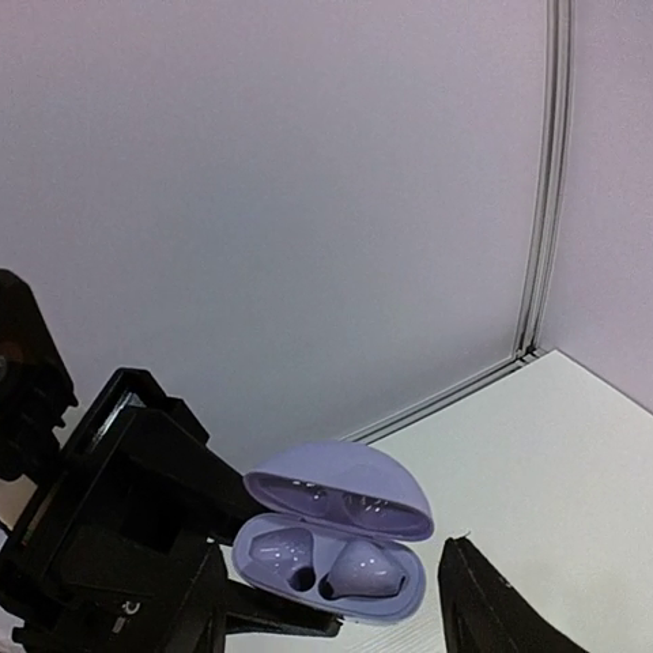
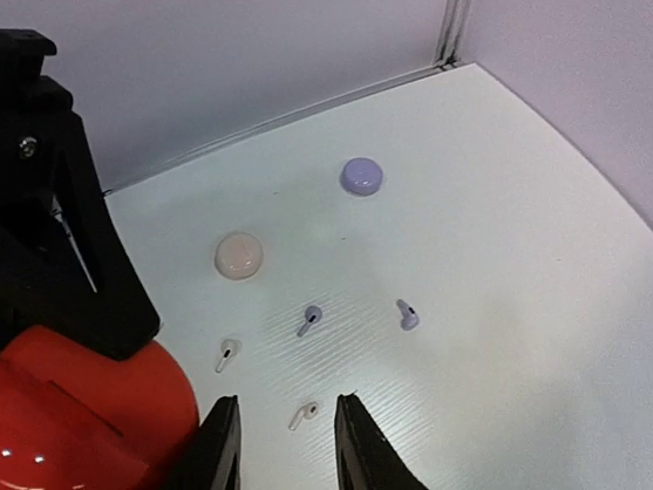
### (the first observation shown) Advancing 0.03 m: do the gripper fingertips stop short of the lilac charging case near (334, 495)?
nope

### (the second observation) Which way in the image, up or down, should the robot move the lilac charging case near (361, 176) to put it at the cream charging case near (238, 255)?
down

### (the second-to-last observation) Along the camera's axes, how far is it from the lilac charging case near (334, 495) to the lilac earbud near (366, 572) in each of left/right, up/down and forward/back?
0.007 m to the right / 0.015 m down / 0.012 m back

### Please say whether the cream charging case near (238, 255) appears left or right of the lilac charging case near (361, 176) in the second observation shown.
left

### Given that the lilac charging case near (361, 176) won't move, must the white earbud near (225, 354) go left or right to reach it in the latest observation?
right

